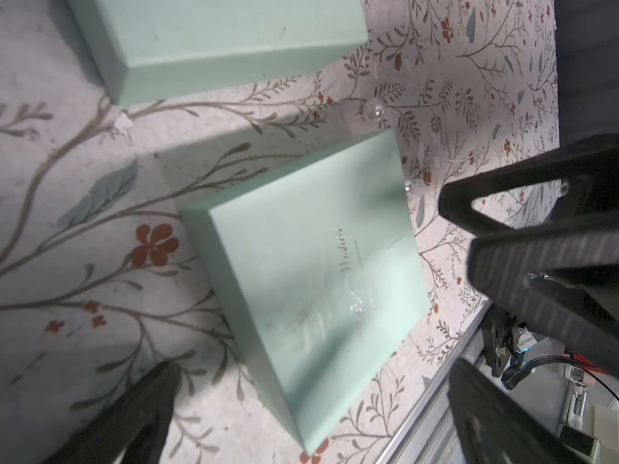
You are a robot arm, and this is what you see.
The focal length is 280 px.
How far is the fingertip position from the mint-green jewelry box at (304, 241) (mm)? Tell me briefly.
Measured from the fingertips, the mint-green jewelry box at (304, 241) is 43 mm away.
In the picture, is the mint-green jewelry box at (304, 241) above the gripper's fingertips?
Yes.
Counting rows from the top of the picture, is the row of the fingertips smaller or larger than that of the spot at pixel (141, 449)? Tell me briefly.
The row number is smaller for the fingertips.
